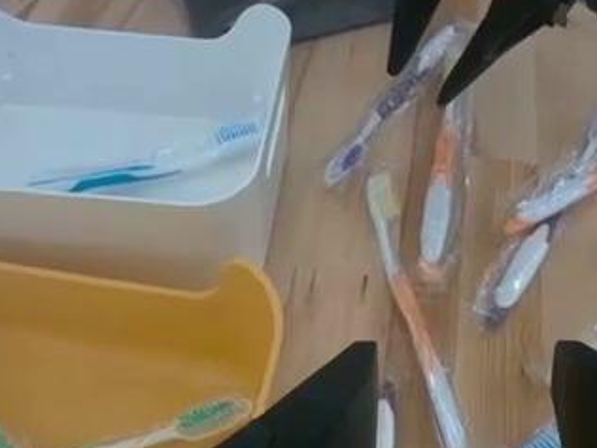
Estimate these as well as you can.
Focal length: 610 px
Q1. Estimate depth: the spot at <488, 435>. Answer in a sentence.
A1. The spot at <488, 435> appears at a camera distance of 26.0 centimetres.

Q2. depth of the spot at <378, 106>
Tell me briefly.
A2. The camera depth at the spot at <378, 106> is 39.7 centimetres.

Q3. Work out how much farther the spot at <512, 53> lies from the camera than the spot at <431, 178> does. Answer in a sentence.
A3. The depth of the spot at <512, 53> exceeds that of the spot at <431, 178> by 7.5 centimetres.

